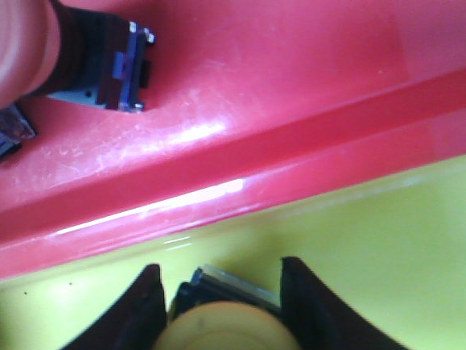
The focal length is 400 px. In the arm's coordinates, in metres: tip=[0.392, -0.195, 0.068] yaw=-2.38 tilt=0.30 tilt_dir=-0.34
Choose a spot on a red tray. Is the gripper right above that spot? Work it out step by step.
Red tray: pixel (281, 101)
Spot straight below the gripper: (228, 293)
Error right in the image ≈ 0.016 m
Error up in the image ≈ 0.060 m
Image right, in the arm's axes = (cos(yaw), sin(yaw)) = (cos(-2.38), sin(-2.38)) = (-0.724, -0.690)
Image up, in the arm's axes = (-sin(yaw), cos(yaw)) = (0.690, -0.724)
Move = error right · image right + error up · image up = 0.016 · (-0.724, -0.690) + 0.060 · (0.690, -0.724) = (0.030, -0.054) m
New position = tip + move = (0.392, -0.195) + (0.030, -0.054) = (0.422, -0.249) m
Length of the move = √(0.030² + (-0.054)²) = 0.062 m
Lined up (within 0.02 m)? 0.062 ≥ 0.02, so no
